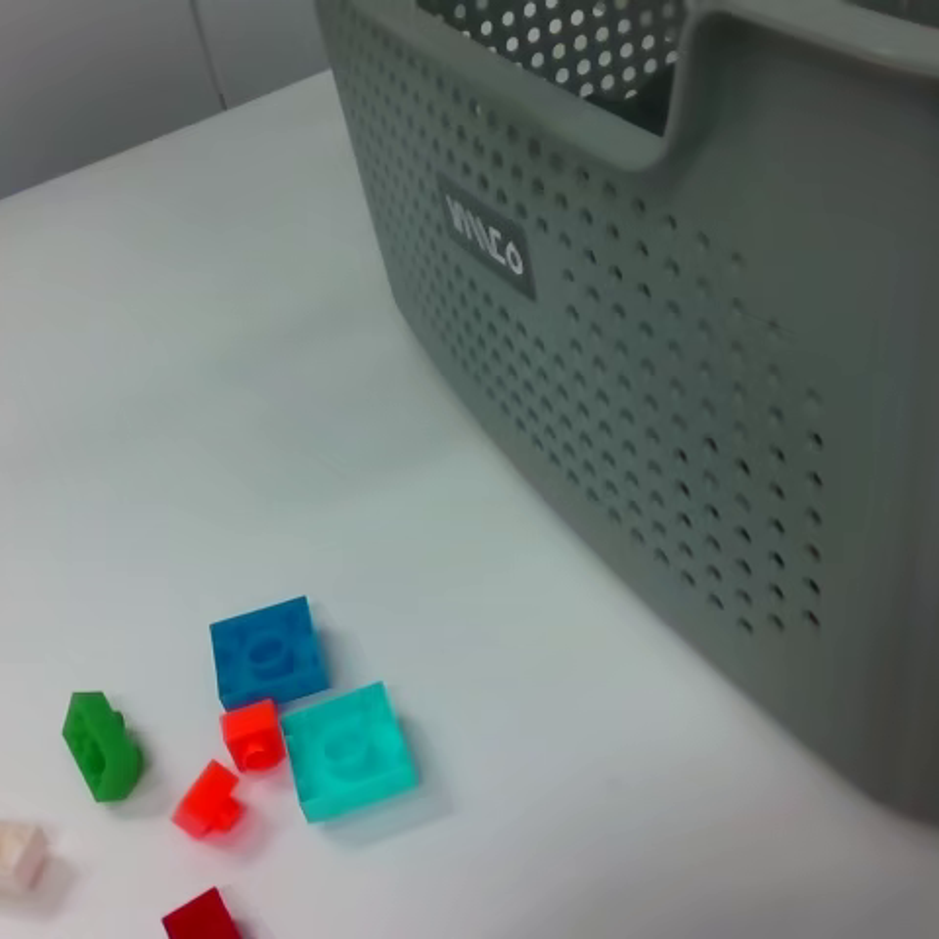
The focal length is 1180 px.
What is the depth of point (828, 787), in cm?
29.4
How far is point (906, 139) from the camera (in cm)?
17.1
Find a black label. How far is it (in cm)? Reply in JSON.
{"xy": [480, 229], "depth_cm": 32.8}
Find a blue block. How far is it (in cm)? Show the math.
Pixel: (267, 650)
Edge pixels: (218, 670), (318, 643)
Size in the image = sqrt((318 - 218)^2 + (670 - 643)^2) = 104 px
Real size: about 3.1 cm
Depth = focal length * real size / size in the image = 1180 * 3.1 / 104 = 35.2 cm
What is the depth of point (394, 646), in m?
0.360
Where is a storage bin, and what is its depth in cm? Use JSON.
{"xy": [697, 298], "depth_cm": 24.0}
